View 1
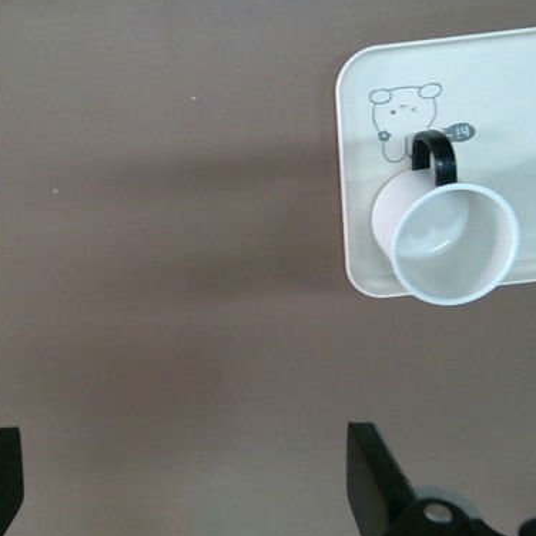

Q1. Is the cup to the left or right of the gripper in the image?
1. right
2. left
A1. 1

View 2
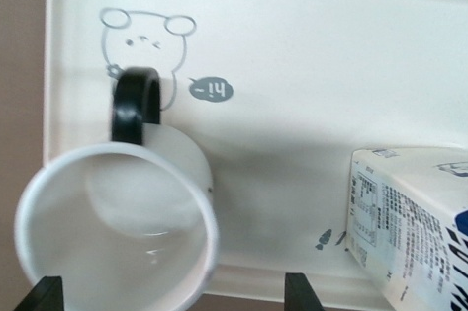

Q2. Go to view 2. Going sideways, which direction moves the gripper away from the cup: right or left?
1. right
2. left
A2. 1

